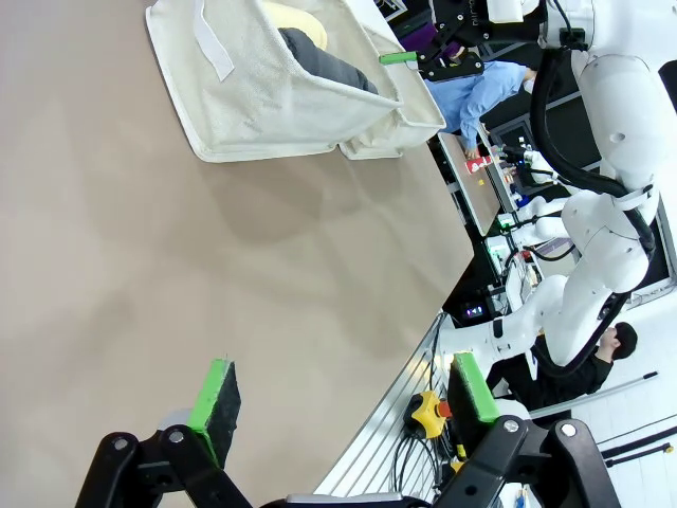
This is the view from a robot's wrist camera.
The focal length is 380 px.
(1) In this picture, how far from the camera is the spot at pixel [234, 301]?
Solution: I'd say 32.7 cm.
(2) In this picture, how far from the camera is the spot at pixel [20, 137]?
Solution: I'd say 19.9 cm.
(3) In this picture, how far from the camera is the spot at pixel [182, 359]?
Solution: I'd say 26.4 cm.
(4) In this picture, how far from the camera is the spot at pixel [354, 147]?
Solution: I'd say 61.2 cm.
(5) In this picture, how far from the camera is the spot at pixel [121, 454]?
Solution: I'd say 8.4 cm.
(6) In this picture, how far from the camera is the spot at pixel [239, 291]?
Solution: I'd say 33.6 cm.
